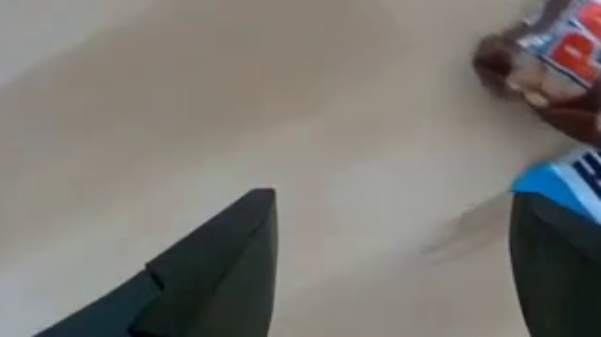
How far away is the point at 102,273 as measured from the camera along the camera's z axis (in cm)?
18.3

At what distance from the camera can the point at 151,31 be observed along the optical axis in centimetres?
16.2

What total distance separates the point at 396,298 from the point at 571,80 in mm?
78

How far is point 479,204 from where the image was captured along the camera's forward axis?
16.7 centimetres

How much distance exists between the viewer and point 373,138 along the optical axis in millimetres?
165

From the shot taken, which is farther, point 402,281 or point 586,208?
point 402,281

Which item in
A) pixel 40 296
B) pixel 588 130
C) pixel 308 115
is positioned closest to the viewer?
pixel 588 130

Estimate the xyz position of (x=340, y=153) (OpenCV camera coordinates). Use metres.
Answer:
(0.011, -0.004, 0.167)

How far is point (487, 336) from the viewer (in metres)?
0.178

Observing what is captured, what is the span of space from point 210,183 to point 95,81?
0.134ft

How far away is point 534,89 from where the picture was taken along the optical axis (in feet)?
0.468

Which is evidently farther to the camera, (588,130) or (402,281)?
(402,281)

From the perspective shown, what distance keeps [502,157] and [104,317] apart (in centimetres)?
12.4

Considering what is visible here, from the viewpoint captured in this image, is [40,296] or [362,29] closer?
[362,29]

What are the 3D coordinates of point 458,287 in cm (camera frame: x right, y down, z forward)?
(4.5, 3.4, 17.5)

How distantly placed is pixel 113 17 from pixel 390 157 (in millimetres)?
82

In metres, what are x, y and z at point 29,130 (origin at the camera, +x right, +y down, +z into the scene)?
(-0.073, -0.011, 0.173)

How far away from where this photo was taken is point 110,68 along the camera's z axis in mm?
166

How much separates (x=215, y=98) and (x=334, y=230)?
0.160 feet

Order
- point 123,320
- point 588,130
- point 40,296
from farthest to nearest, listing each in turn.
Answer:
point 40,296 → point 588,130 → point 123,320

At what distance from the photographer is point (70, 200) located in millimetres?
177

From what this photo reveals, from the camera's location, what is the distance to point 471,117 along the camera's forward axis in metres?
0.161

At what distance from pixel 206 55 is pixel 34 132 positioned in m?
0.052
